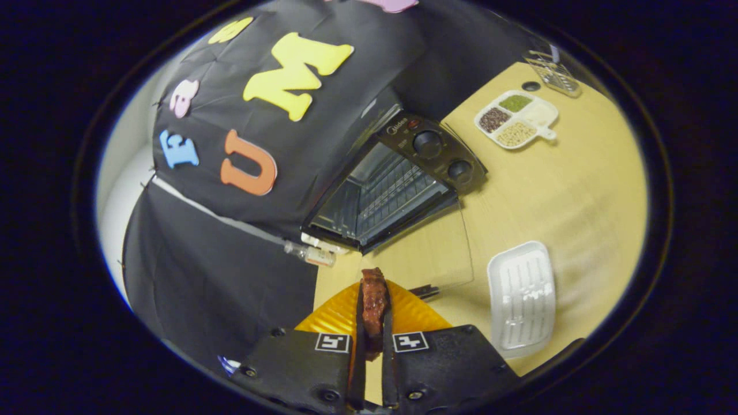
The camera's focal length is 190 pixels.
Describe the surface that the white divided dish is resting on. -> It rests on a light, wood-coloured tabletop.
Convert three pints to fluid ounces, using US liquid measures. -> Three US pints are 48 US fluid ounces.
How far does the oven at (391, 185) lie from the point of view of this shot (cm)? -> 43.5
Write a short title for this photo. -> Gripper Facing a Toaster Oven
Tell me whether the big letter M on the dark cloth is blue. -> No, the big letter M is yellow.
